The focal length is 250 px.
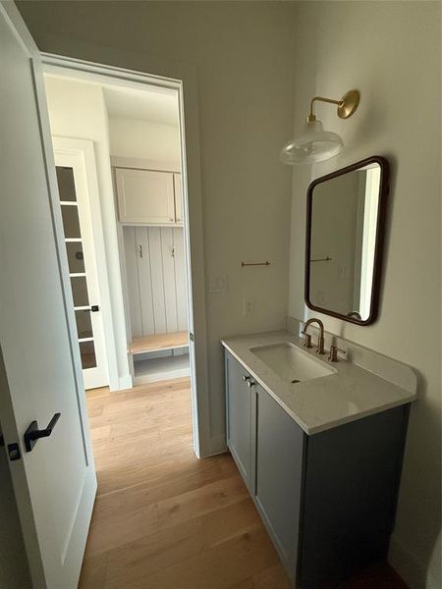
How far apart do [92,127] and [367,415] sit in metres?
2.91

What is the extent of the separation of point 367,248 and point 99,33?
65.0 inches

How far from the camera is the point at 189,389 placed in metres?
2.70

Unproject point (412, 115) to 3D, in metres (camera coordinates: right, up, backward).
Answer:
(0.73, 0.68, -0.95)

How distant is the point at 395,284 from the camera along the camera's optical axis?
1.07 meters

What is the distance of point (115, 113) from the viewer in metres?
2.49

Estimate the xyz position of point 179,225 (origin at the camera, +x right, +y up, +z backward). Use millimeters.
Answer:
(-469, 778, -2793)

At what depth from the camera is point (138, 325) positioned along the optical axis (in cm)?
302

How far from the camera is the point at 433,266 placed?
3.03ft

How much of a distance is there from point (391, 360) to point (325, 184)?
0.99m

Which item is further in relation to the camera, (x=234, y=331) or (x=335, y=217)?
(x=234, y=331)

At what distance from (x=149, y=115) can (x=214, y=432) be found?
297 cm

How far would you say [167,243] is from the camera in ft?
9.83

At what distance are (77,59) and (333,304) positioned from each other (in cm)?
179

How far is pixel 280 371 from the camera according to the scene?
145 centimetres

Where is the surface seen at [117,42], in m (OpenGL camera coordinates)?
(-0.51, 1.24, -1.23)

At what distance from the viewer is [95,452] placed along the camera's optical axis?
1874 mm

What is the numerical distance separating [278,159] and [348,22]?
643mm

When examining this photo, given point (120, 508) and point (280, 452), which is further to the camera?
point (120, 508)

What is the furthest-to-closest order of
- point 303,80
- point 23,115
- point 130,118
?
1. point 130,118
2. point 303,80
3. point 23,115

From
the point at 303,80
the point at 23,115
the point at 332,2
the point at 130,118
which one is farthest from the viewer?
the point at 130,118

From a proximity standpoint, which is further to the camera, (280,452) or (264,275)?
(264,275)

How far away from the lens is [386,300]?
1.12 m
